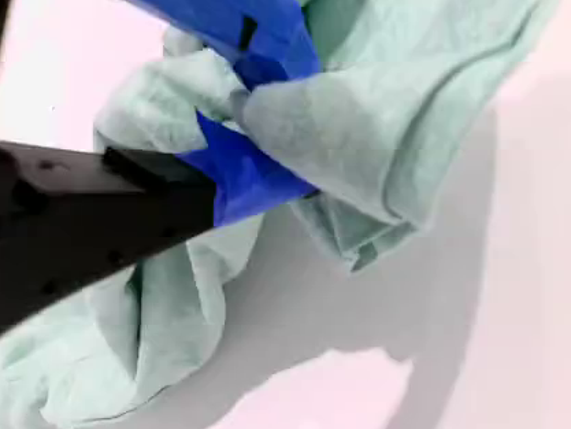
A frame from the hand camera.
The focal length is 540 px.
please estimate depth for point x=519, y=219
approximately 13.9cm
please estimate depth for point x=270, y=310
approximately 18.6cm
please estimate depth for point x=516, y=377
approximately 12.9cm
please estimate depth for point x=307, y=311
approximately 17.6cm
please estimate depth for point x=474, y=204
approximately 14.8cm
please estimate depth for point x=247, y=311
approximately 19.2cm
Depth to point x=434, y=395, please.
approximately 14.2cm
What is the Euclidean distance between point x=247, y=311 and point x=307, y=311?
approximately 2.6cm
